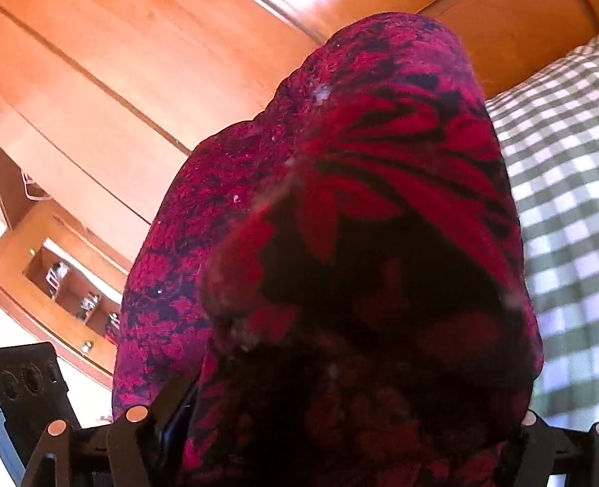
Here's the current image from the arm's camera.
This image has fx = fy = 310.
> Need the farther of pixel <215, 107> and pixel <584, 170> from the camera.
Comparing pixel <584, 170> and pixel <215, 107>, the more distant object is pixel <215, 107>.
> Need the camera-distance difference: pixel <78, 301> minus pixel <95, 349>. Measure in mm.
Relative to the camera, pixel <78, 301> is deeper than pixel <95, 349> by 432 millimetres.
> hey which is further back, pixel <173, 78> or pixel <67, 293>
Between pixel <173, 78> and pixel <67, 293>, the more distant from the lens is pixel <67, 293>.
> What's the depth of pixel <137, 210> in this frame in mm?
The z-distance from the camera to pixel <137, 210> is 693 millimetres.
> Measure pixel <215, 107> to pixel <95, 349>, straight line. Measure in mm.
From pixel <215, 107> to pixel <95, 349> it is 2469 millimetres.
